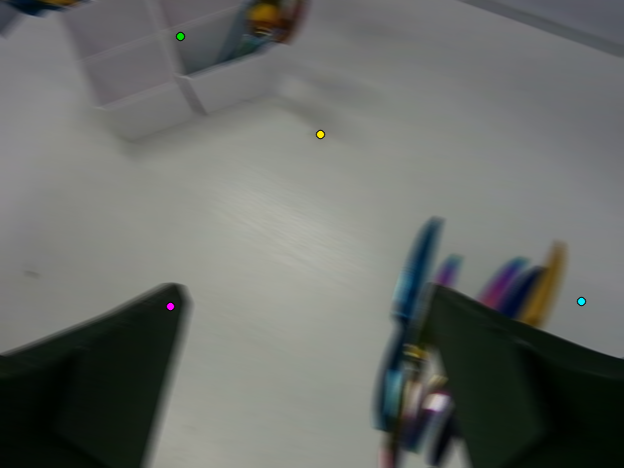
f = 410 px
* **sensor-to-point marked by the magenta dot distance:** 5 inches
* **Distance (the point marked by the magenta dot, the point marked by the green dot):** 15 inches
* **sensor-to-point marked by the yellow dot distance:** 18 inches
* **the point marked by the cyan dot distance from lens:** 15 inches
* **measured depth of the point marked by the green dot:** 17 inches
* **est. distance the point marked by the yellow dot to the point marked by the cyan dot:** 12 inches
